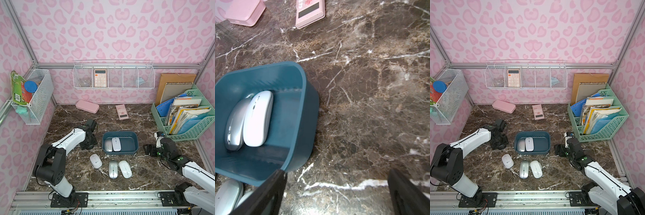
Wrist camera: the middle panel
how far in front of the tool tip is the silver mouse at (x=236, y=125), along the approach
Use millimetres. Something like 149 mm.
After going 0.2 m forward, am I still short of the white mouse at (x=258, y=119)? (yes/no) No.
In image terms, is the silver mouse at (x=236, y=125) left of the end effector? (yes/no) Yes.
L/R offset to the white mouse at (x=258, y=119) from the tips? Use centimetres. I'd say 15.2 cm left.
